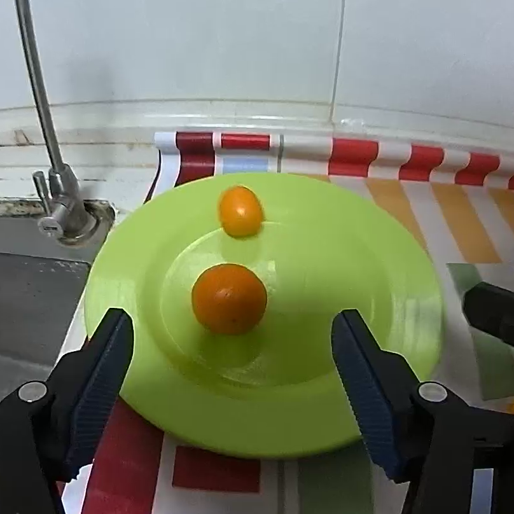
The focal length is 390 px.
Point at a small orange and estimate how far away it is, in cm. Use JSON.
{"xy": [228, 296], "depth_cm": 19.7}
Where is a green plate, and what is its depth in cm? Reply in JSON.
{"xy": [263, 394], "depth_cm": 18.5}
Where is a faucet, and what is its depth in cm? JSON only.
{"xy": [69, 218], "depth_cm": 29.2}
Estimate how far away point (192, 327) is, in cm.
22.1
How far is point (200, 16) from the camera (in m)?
0.29
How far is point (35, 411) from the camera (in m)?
0.07
